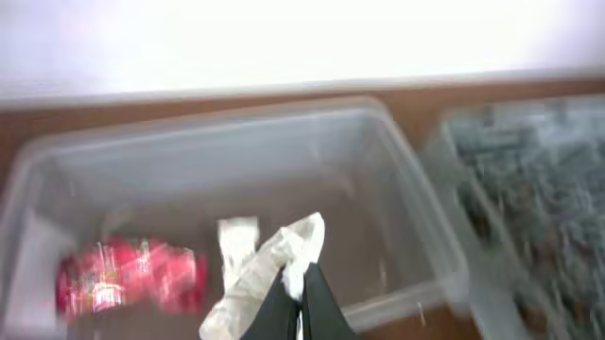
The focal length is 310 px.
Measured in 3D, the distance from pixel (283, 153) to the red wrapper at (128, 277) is 184 millimetres.
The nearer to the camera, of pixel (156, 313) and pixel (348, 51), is pixel (156, 313).
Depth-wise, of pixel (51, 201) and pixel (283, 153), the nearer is pixel (51, 201).
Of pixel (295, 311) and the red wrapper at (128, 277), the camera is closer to pixel (295, 311).
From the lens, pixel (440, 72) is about 497 millimetres away.
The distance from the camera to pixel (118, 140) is 266 millimetres.
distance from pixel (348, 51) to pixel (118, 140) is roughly 309 millimetres
